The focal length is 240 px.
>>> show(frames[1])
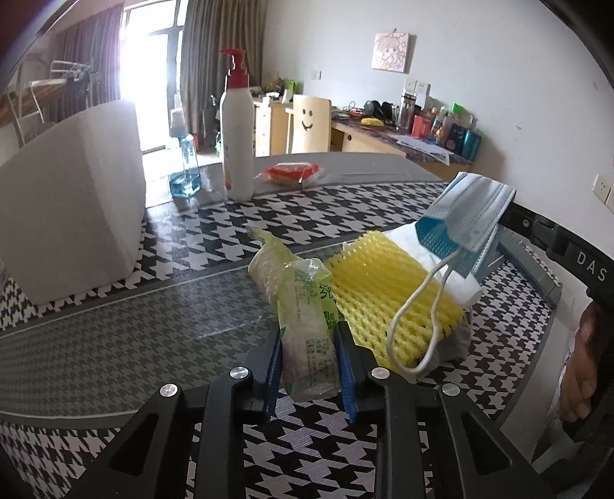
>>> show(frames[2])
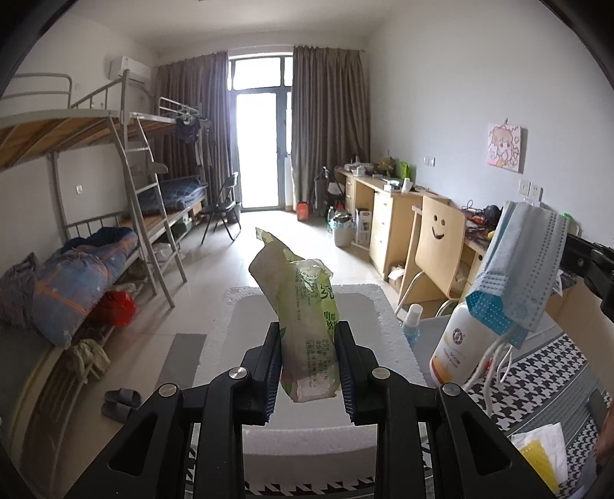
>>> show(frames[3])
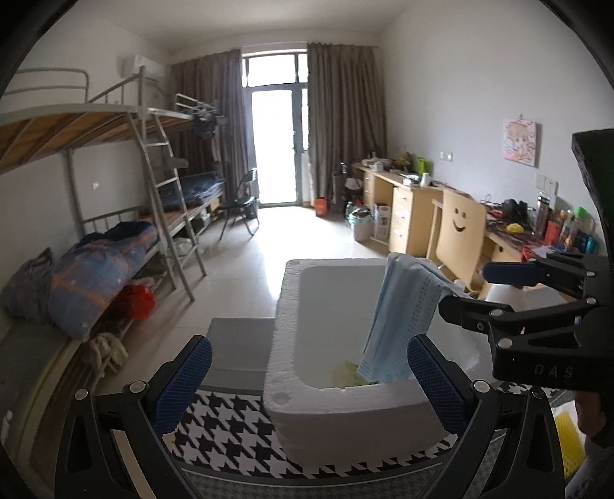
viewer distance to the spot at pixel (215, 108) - 2516 millimeters
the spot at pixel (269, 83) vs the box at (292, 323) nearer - the box at (292, 323)
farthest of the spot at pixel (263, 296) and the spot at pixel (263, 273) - the spot at pixel (263, 273)
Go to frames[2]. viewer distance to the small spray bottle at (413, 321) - 264 millimeters
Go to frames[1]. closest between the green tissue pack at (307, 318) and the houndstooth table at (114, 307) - the green tissue pack
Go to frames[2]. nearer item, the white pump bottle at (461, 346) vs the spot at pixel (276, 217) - the white pump bottle at (461, 346)
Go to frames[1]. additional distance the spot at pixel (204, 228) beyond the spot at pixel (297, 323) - 144 millimeters
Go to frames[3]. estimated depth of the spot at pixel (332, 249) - 2249 millimeters
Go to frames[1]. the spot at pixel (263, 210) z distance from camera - 268 millimeters
